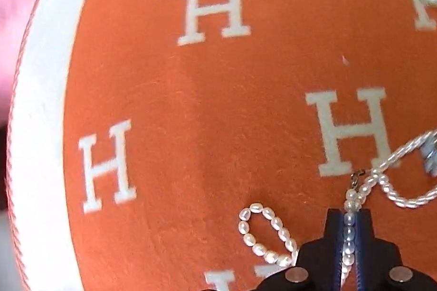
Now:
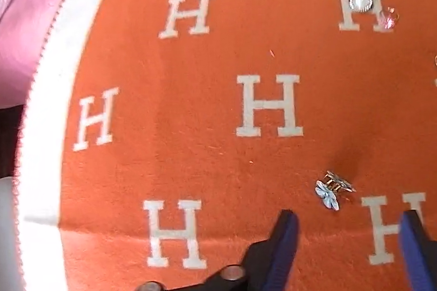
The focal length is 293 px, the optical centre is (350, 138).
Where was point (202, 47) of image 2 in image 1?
[244, 55]
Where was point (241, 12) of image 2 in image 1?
[290, 4]
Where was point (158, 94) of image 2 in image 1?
[192, 126]
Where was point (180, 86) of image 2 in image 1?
[223, 112]
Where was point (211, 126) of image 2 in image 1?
[281, 166]
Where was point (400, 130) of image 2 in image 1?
out of view
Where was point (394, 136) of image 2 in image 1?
out of view
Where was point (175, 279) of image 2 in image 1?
out of view
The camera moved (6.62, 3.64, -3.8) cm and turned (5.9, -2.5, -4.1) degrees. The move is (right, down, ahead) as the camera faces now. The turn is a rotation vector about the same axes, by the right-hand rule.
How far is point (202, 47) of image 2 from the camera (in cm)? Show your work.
Match in image 1: (244, 55)
Lens distortion: too large to triangulate
Estimated depth ≈ 20.3 cm
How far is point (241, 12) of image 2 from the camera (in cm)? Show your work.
Match in image 1: (290, 4)
Lens distortion: too large to triangulate
Estimated depth ≈ 21.7 cm
